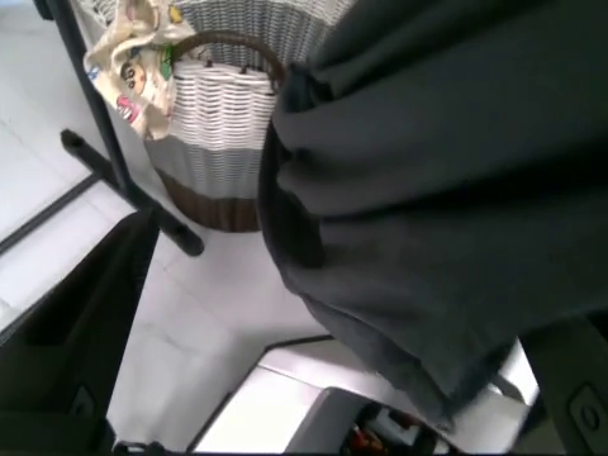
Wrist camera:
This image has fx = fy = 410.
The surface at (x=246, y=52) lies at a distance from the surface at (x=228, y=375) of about six hundred twenty-two millimetres.
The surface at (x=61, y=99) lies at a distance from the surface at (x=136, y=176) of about two hundred ninety-four millimetres.
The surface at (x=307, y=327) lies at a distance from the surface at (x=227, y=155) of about three hundred ninety-five millimetres.
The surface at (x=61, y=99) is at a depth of nine hundred fifty-four millimetres.
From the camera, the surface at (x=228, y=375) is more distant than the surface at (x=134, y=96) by three hundred thirteen millimetres.
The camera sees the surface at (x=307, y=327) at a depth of eight hundred twenty-six millimetres.
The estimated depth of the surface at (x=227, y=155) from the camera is six hundred eleven millimetres.
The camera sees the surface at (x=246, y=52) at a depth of eight hundred four millimetres.
